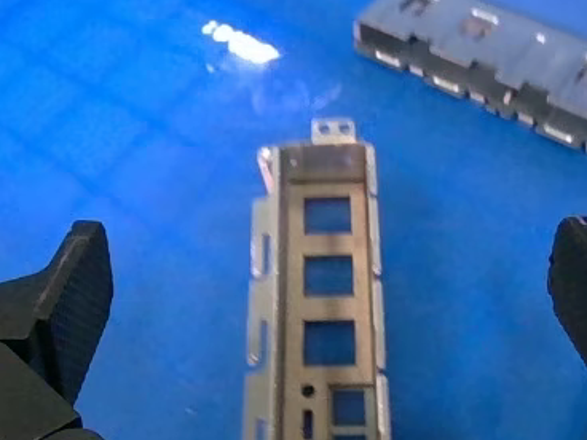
The tabbed plate located at <536, 78> appears at a camera distance of 0.201 m.
Taking depth into account, the tabbed plate located at <536, 78> and the point at <187, 64> are 0.119 m apart.
When the point at <367, 279> and the point at <118, 133> are compared by camera distance, the farther is the point at <118, 133>.
